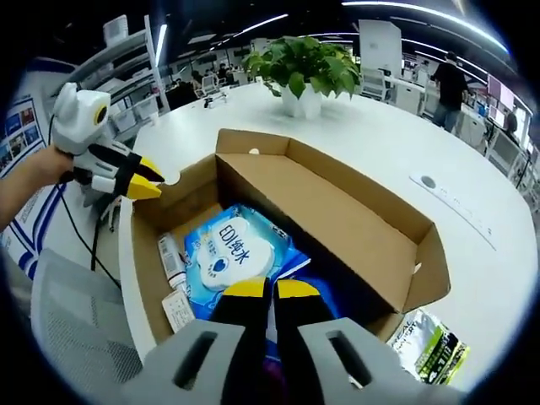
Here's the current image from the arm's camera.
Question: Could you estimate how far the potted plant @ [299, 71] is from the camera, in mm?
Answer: ~403 mm

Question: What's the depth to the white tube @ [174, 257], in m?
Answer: ~0.201 m

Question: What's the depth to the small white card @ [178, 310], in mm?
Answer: ~120 mm

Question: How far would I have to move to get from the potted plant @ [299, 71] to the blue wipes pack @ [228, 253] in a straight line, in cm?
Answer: ~49.8 cm

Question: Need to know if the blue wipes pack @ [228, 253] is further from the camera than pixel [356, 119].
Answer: nope

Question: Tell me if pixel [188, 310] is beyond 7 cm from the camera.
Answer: yep

